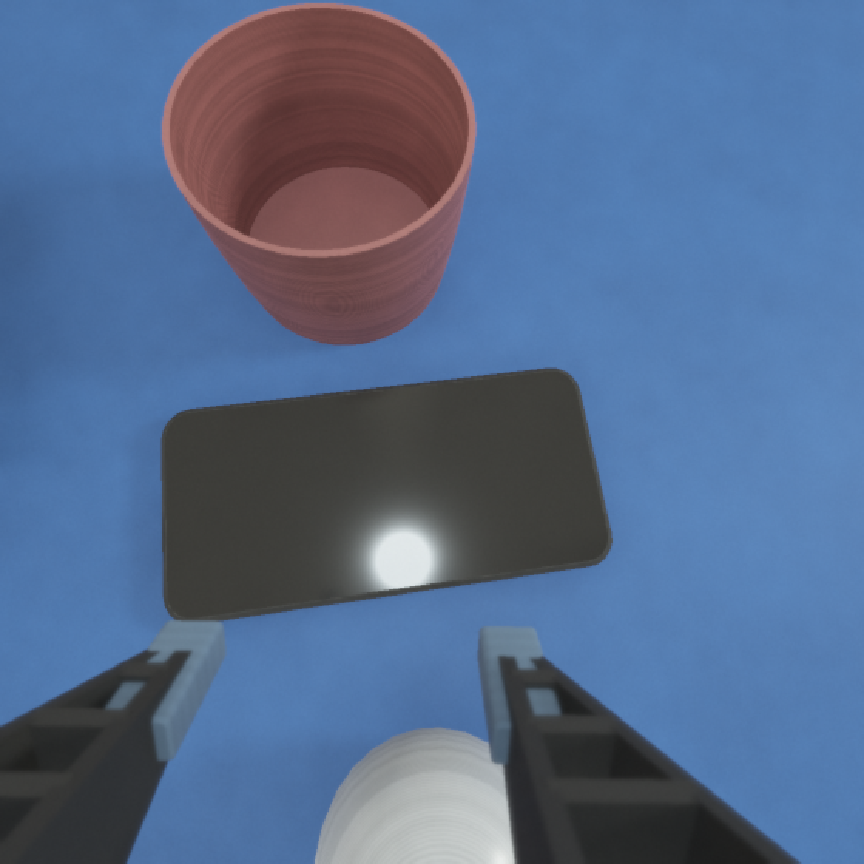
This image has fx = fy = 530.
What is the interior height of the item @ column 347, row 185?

6 centimetres

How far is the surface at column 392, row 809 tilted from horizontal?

50°

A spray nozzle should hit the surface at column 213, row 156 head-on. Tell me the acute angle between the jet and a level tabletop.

3°

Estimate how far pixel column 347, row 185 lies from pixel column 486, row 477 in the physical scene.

12 centimetres

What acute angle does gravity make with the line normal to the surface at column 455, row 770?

62°

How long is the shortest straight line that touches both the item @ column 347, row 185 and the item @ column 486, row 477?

2 centimetres

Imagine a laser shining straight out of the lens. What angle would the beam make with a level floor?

75°

